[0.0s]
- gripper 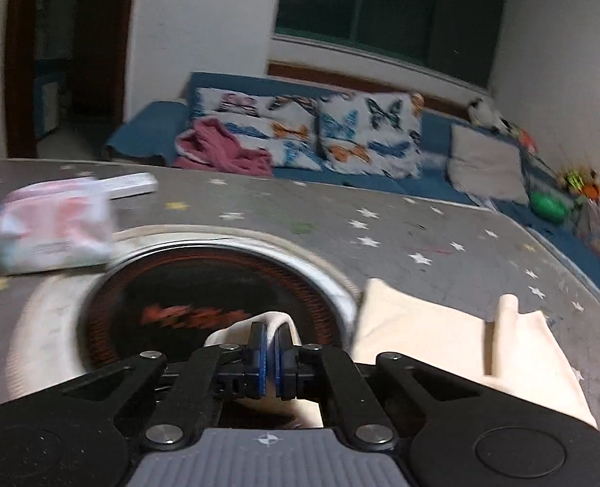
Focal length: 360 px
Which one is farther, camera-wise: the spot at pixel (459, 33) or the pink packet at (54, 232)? the spot at pixel (459, 33)
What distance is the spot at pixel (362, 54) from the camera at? 226.3 centimeters
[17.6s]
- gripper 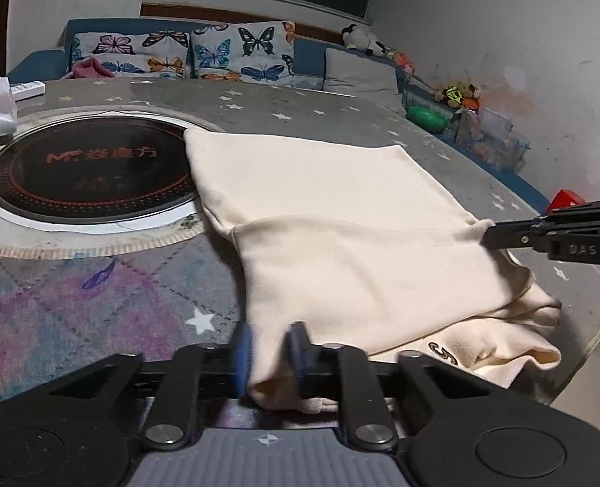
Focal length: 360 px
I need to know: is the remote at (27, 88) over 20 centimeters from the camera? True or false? true
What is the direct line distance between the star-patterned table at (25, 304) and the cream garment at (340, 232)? 19.6 centimeters
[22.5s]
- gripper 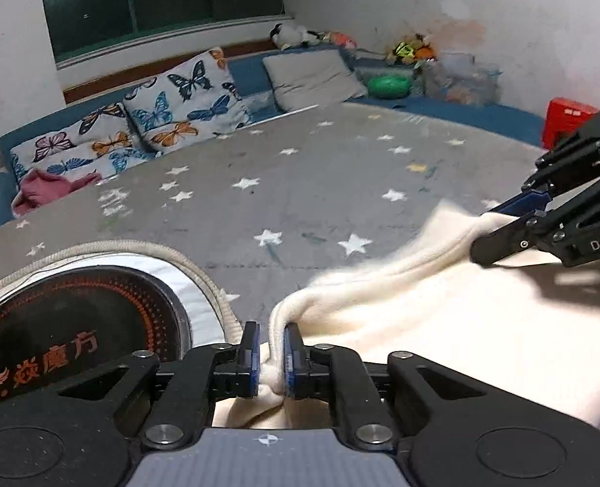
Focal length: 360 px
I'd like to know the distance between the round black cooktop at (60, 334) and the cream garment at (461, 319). 25.7 centimeters
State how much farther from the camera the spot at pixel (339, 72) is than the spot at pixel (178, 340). 197.7 centimeters
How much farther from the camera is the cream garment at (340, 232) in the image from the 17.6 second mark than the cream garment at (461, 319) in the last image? 5.5 centimeters
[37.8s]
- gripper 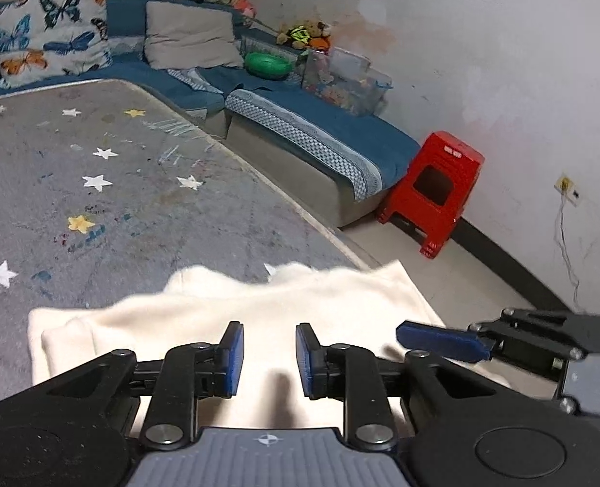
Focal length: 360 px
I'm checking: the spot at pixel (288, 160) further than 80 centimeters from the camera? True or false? true
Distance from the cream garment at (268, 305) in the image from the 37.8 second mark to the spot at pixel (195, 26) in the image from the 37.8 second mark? 206.7 centimeters
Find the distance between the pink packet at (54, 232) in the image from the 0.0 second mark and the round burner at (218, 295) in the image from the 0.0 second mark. 16.8 centimeters
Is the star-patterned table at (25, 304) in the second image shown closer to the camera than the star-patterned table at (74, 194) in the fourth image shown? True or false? true
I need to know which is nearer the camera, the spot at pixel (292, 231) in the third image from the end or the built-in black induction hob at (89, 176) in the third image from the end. the spot at pixel (292, 231) in the third image from the end
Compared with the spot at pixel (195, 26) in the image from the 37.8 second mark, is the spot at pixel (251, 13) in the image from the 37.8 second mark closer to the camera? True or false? false
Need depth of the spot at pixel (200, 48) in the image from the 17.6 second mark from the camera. 165.5 centimeters
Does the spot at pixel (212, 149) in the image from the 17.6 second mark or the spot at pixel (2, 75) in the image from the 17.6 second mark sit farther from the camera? the spot at pixel (2, 75) in the image from the 17.6 second mark
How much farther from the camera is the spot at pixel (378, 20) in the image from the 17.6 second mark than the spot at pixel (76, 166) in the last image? 249.7 centimeters
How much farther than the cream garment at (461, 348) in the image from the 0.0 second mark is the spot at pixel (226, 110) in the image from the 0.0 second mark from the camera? 135.0 centimeters
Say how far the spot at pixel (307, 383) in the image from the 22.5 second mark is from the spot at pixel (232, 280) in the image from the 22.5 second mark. 14.9 centimeters
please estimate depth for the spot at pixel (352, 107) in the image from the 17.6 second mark 68.4 centimeters
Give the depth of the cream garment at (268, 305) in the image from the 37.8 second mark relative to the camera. 21.7 centimeters
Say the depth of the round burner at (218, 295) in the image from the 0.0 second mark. 32.8 centimeters
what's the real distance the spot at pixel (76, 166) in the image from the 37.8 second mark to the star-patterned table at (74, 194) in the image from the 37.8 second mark 4.8 centimeters
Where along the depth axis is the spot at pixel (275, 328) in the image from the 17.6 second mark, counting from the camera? 16.3 centimeters
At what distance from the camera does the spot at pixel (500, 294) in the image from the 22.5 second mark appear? 19.3 centimeters
